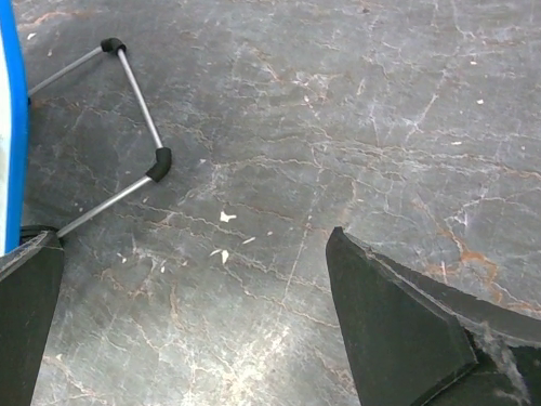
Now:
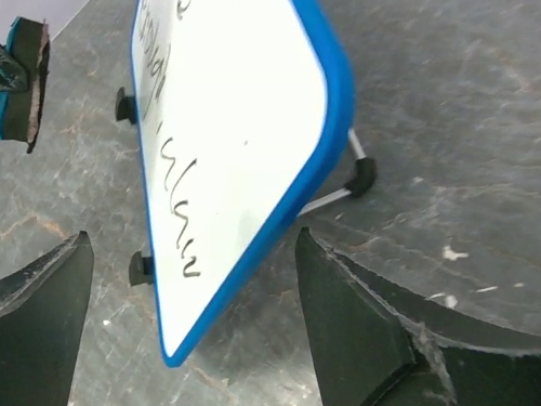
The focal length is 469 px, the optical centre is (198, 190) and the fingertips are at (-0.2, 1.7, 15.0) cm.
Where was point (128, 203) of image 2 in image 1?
out of view
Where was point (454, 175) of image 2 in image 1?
[228, 154]
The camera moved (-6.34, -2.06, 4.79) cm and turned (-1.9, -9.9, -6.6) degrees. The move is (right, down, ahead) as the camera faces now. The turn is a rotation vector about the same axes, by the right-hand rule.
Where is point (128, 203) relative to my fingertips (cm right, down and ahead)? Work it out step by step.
Same point in image 1: out of view, so can't triangulate
Depth ≈ 37.6 cm
Right of the camera = (x − centre x) × depth ÷ focal length = (128 − 198) × 37.6 ÷ 469 = -5.6 cm
Down from the camera = (y − centre y) × depth ÷ focal length = (203 − 190) × 37.6 ÷ 469 = 1.0 cm
Offset = (right, down, depth) − fingertips = (-5.6, 1.0, 37.6) − (-0.2, 1.7, 15.0) = (-5.4, -0.7, 22.6) cm
Would closing now pinch that exact spot? no
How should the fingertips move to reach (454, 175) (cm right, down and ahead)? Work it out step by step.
Same point in image 1: (228, 154)
Lens distortion: small
Without the rotation = (228, 154) rotated by (1.9, 9.9, 6.6) degrees = (316, 146)
Disparity in x = 316 − 454 = -138 px
Pixels from centre = 316 − 198 = 118 px
Depth = (focal length × move right − pixels from centre × move ahead) ÷ disparity = (469 × (-6.34) − 118 × 4.79) ÷ (-138) = (-2973.46 − 565.22) ÷ (-138) = -3538.68 ÷ (-138) = 25.6 cm
Right of the camera = (x − centre x) × depth ÷ focal length = (454 − 198) × 25.6 ÷ 469 = 14.0 cm
Down from the camera = (y − centre y) × depth ÷ focal length = (175 − 190) × 25.6 ÷ 469 = -0.8 cm
Offset = (right, down, depth) − fingertips = (14.0, -0.8, 25.6) − (-0.2, 1.7, 15.0) = (14.2, -2.5, 10.6) cm
Would closing now pinch that exact spot? no
